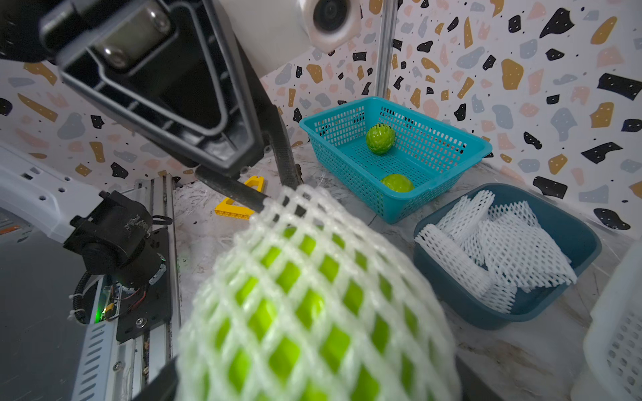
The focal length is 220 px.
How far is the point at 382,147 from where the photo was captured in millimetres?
575

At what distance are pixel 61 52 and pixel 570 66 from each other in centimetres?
66.0

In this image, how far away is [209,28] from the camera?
0.083 m

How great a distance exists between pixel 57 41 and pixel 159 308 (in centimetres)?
36.9

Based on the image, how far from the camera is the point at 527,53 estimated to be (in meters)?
0.446

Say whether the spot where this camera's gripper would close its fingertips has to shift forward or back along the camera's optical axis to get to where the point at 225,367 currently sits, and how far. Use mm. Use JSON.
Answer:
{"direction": "back", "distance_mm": 50}

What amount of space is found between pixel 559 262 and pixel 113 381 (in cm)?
58.2

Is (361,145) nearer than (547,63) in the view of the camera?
No

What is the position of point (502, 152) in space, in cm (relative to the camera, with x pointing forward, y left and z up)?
(54.4, -45.0, 10.6)

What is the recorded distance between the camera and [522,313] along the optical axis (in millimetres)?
254

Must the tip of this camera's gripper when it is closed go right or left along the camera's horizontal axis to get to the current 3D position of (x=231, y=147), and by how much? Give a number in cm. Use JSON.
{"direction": "left", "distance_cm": 2.8}

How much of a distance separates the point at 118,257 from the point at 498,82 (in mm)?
781

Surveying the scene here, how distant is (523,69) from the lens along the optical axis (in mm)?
460

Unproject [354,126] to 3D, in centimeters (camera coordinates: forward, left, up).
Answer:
(64.6, -11.0, 19.4)

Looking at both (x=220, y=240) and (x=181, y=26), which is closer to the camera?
(x=181, y=26)

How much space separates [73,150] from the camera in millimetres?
504

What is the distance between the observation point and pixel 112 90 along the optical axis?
0.266 feet

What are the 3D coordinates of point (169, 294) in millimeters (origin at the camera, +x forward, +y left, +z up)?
(366, 240, -145)

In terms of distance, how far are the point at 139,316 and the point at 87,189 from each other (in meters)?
0.187

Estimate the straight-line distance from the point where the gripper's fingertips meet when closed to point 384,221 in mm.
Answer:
379

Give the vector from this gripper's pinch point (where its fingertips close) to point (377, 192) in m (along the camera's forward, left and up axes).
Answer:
(0.308, -0.109, 0.062)

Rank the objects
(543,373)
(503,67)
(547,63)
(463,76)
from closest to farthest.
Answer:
1. (543,373)
2. (547,63)
3. (503,67)
4. (463,76)

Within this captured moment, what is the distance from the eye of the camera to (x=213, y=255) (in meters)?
0.423

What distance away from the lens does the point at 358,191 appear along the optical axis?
0.479 metres

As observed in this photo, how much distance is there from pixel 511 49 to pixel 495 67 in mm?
37

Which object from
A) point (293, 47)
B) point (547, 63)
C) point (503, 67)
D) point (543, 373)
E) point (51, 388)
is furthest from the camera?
point (503, 67)

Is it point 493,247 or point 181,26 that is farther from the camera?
point 493,247
